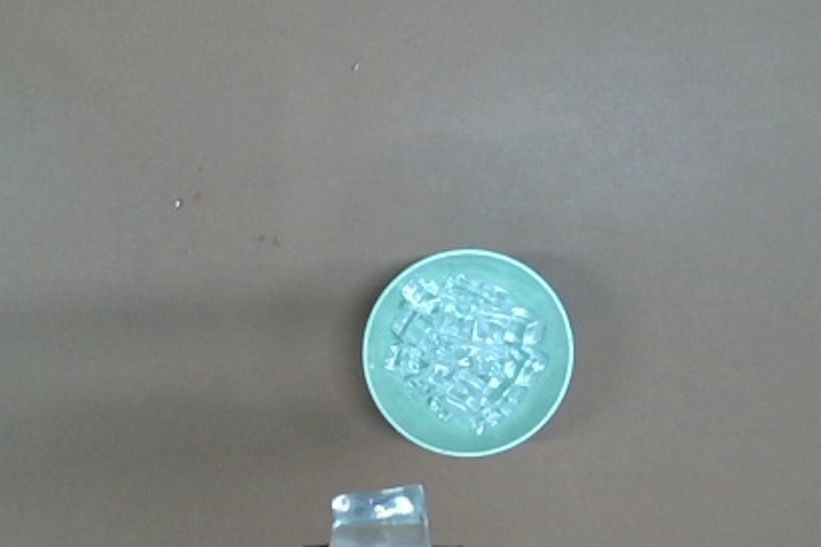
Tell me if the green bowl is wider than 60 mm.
yep
